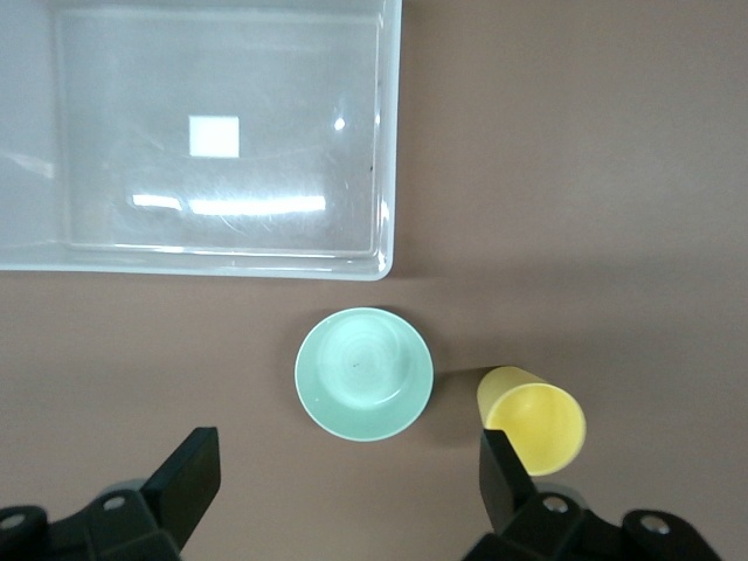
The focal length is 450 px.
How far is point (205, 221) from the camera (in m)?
0.42
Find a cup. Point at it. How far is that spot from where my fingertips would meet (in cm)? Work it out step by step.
Where the fingertips would meet: at (349, 456), depth ≈ 16.4 cm
Cup: at (541, 420), depth ≈ 40.1 cm
Forward = object depth - fingertip depth = 40.1 - 16.4 = 23.7 cm
Right of the fingertips ≈ 15.6 cm
Down from the fingertips ≈ 5.7 cm
Straight-line distance = √(forward² + right² + down²) = √(23.7² + 15.6² + 5.7²) = 28.9 cm
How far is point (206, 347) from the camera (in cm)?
43.3
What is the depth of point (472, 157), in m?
0.41
